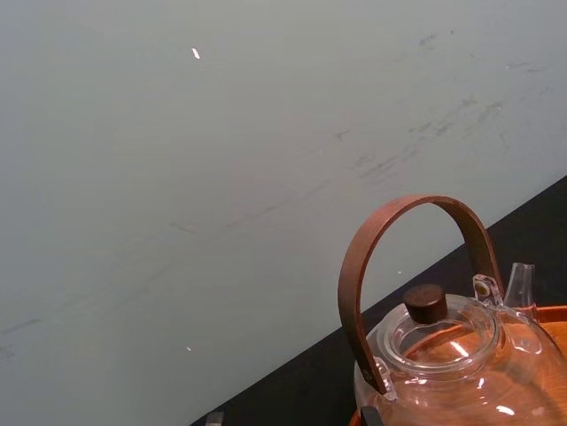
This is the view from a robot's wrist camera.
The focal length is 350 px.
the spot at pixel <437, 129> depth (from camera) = 17.8 inches.
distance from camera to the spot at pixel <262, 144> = 15.6 inches.
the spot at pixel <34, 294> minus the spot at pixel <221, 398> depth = -3.1 inches.
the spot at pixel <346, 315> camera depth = 8.2 inches.
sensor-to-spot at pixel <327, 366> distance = 15.8 inches.
